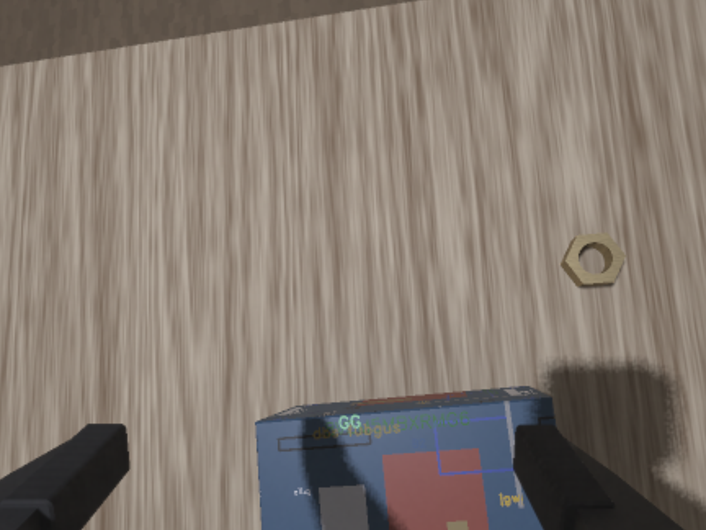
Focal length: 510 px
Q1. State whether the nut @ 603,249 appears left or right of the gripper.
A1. Right.

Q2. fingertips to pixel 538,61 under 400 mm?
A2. Yes.

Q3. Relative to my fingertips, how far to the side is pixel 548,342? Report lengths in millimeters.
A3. 108 mm to the right.

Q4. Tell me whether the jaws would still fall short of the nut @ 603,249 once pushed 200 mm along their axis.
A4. No.

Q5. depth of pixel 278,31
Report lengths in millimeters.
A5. Roughly 326 mm.

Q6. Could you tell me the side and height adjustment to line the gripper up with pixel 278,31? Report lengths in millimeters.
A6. 45 mm to the left, 153 mm up.

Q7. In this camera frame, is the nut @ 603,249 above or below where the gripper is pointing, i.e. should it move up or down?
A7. Up.

